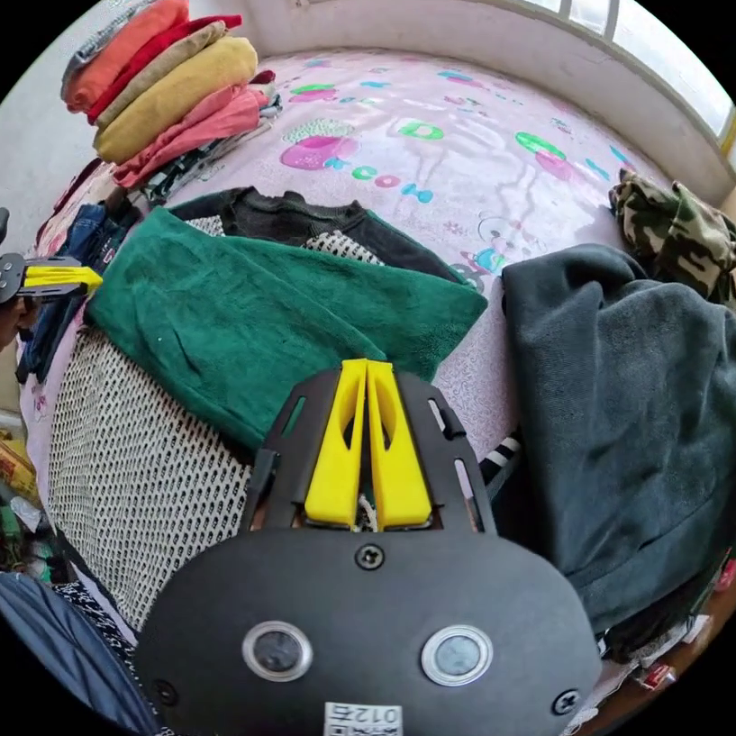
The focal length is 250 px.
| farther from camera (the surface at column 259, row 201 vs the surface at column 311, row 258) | surface at column 259, row 201 |
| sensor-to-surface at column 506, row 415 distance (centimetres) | 28.1 |
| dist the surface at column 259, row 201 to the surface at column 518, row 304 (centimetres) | 46.3 |
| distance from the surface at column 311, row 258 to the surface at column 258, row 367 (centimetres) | 16.2 |
